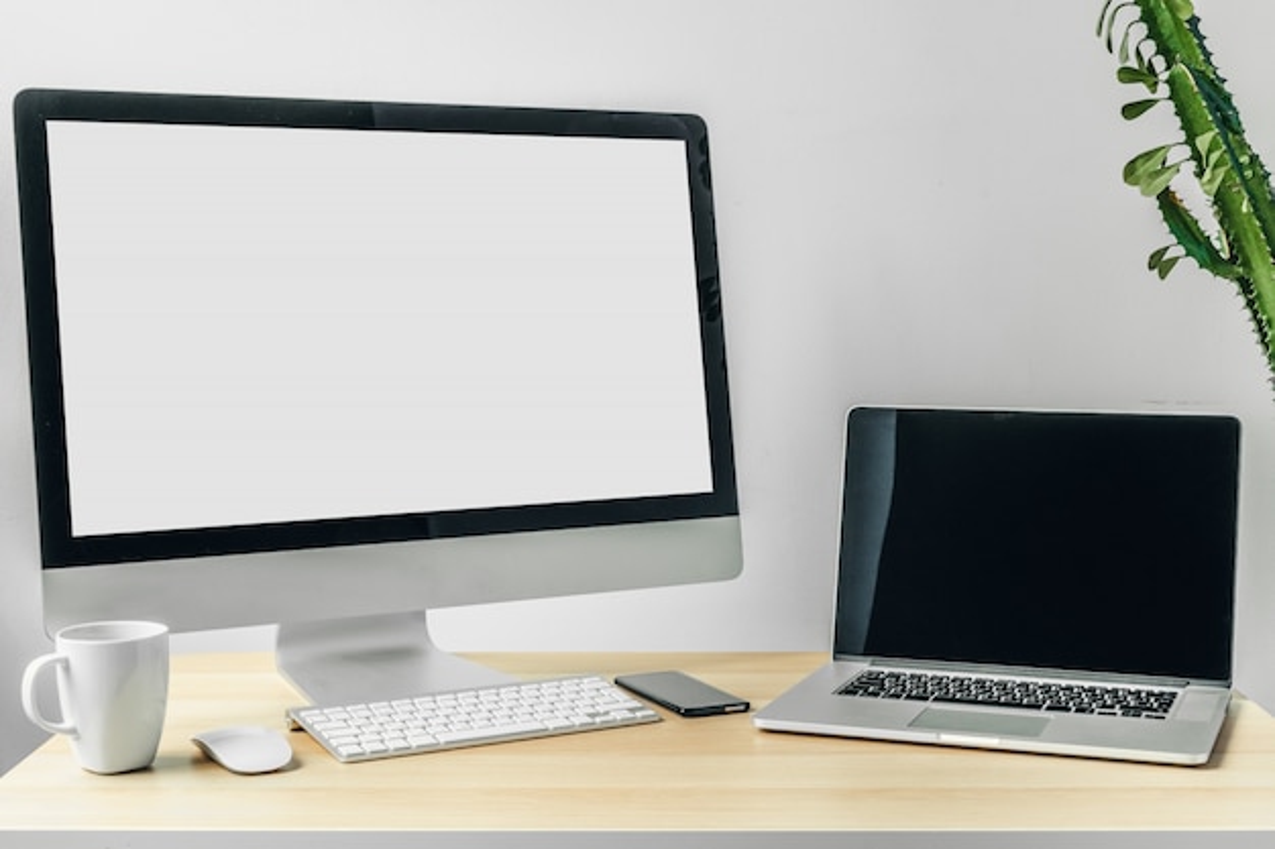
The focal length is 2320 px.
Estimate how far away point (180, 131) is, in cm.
185.4
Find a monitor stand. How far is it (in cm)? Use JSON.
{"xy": [371, 660], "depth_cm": 196.8}
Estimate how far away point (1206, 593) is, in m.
1.947
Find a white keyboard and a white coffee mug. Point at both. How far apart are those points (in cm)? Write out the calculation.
White keyboard: pixel (471, 717), depth ≈ 183.2 cm
White coffee mug: pixel (106, 691), depth ≈ 171.2 cm
Offset in the image plane ≈ 26.3 cm
Depth offset = 183.2 − 171.2 = 12.0 cm
Distance = √(offset in the image plane² + depth offset²) = √(26.3² + 12.0²) = 28.9 cm
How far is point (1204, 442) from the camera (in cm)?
197.0
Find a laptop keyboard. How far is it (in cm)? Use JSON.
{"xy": [1013, 695], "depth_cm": 189.8}
